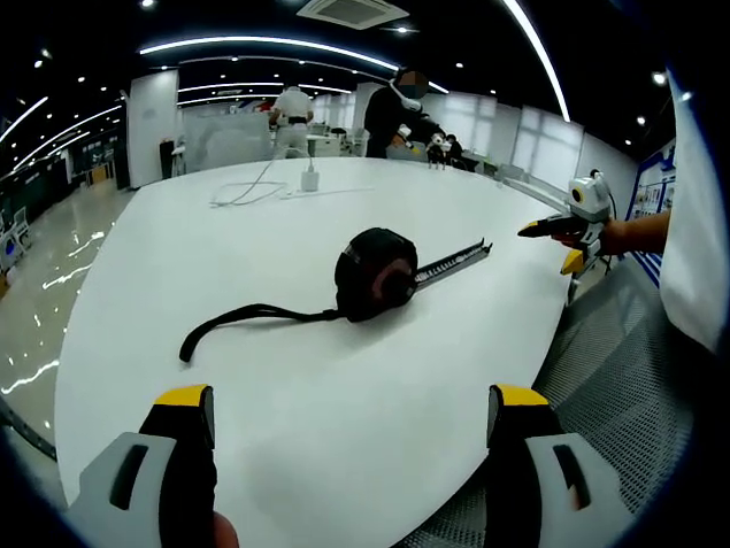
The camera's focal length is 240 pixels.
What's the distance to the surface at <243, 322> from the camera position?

Close to 22.0 centimeters.

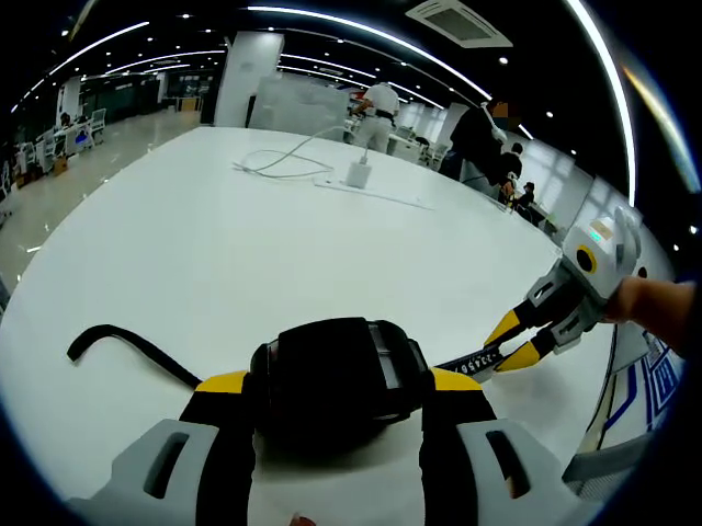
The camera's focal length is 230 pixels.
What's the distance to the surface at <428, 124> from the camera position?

Close to 522.7 centimeters.

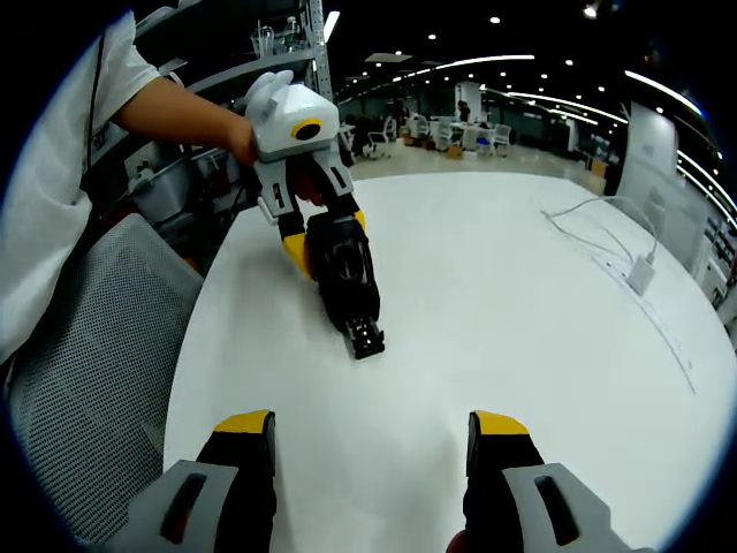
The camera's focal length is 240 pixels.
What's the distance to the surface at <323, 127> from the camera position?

Close to 17.6 centimeters.

